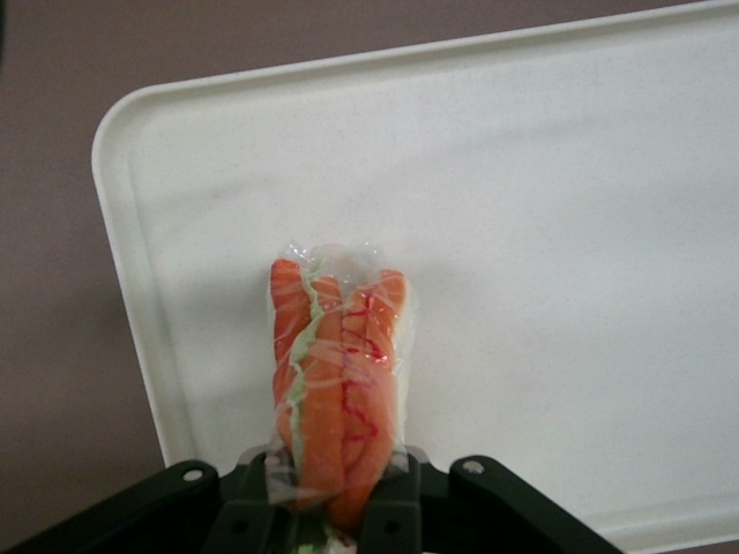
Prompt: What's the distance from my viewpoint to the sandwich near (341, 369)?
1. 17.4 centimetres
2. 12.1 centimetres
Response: 2. 12.1 centimetres

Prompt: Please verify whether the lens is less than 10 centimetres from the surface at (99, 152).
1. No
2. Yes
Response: 1. No

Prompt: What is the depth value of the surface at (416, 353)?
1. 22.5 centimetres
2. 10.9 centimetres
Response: 1. 22.5 centimetres

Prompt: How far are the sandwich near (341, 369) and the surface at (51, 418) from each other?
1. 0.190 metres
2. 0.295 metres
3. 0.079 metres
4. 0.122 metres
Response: 1. 0.190 metres

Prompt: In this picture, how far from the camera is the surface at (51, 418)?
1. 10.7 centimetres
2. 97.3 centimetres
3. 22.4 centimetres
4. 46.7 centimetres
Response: 3. 22.4 centimetres

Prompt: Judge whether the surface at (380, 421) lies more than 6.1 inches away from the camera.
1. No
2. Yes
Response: 1. No

